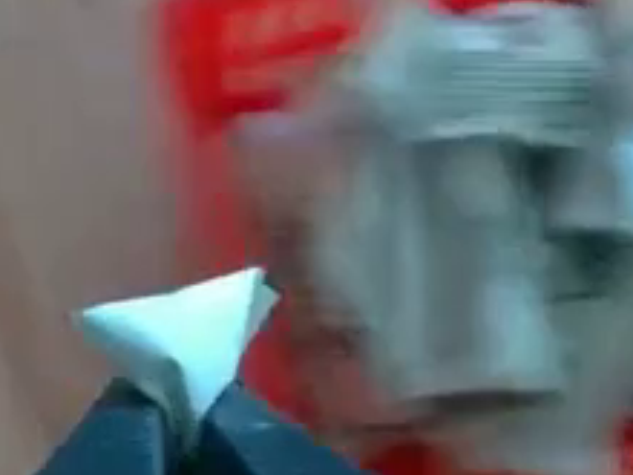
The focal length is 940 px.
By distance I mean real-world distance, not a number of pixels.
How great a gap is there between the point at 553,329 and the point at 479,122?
41 mm

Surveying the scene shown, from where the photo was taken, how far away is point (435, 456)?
0.20 m

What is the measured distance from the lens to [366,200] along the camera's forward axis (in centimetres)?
18.2

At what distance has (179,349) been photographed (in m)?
0.10

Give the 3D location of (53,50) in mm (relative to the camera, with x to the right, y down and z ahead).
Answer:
(-59, -42, 205)

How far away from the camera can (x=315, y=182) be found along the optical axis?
0.603ft

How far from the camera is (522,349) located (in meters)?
0.18

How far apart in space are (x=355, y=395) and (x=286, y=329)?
2.0 cm

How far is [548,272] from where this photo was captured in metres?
0.19

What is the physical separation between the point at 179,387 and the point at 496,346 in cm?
8.9

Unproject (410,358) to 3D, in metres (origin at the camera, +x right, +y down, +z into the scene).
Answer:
(0.016, 0.022, 0.179)

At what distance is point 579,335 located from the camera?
18.9cm

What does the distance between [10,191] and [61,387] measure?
4.5cm

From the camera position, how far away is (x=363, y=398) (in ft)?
0.65

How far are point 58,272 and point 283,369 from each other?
0.05 metres

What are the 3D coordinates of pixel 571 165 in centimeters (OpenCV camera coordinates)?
(4.4, -1.3, 18.4)

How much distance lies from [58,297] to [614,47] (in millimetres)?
119

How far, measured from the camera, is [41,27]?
20.5cm
